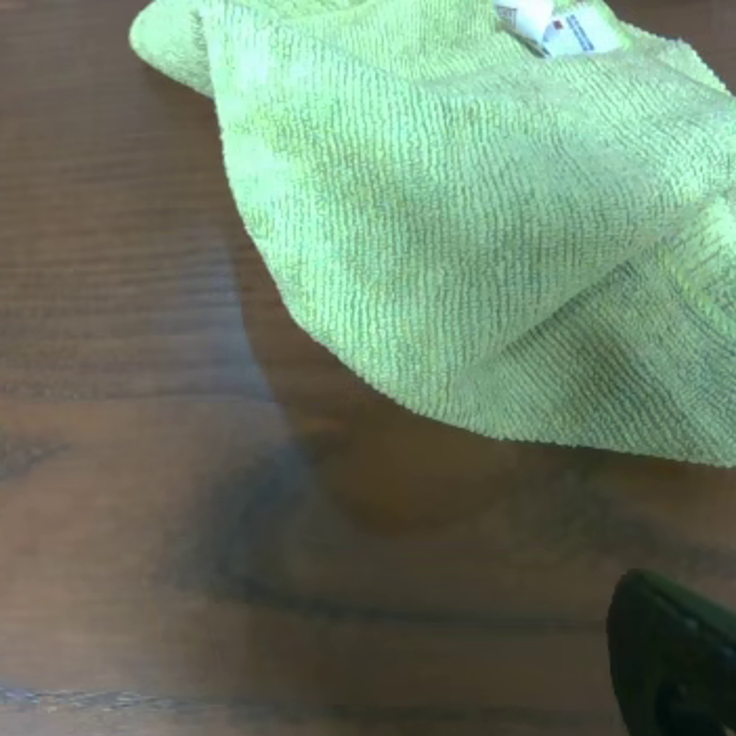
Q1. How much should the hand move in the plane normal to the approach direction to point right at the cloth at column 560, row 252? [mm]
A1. 68 millimetres right and 31 millimetres up.

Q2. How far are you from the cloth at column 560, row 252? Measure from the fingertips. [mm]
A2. Approximately 114 millimetres.

